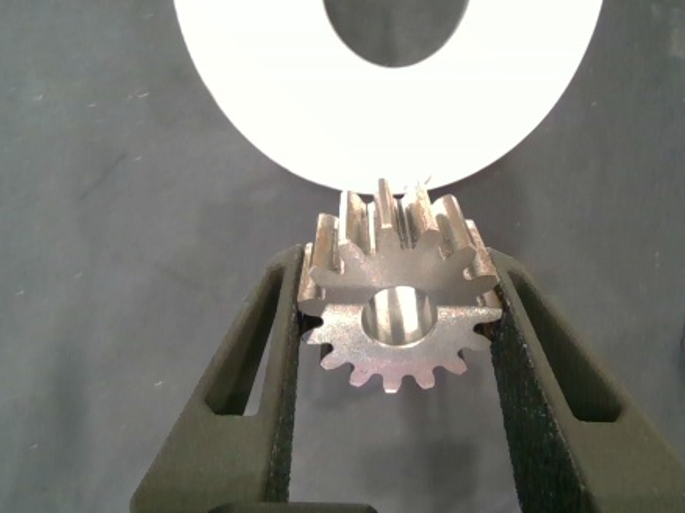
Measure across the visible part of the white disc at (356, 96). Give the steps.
Real size ≈ 12.5 cm
Edges: (213, 96), (559, 96)
Size in the image = 559 - 213 = 346 px
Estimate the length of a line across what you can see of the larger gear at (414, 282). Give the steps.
Real size ≈ 3.9 cm
Edges: (300, 297), (495, 272)
Size in the image = √((495 - 300)² + (297 - 272)²) = 197 px
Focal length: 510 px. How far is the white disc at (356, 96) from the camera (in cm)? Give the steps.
Depth = focal length · real size / size in the image = 510 · 12.5 / 346 = 18.4 cm
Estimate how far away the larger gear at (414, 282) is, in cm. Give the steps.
Depth = focal length · real size / size in the image = 510 · 3.9 / 197 = 10.1 cm
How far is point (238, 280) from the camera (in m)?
0.210
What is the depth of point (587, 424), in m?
0.075
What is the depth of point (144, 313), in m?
0.212
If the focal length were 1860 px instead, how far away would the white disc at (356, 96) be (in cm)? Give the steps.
Depth = focal length · real size / size in the image = 1860 · 12.5 / 346 = 67.2 cm
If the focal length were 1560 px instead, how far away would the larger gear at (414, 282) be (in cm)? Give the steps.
Depth = focal length · real size / size in the image = 1560 · 3.9 / 197 = 30.9 cm
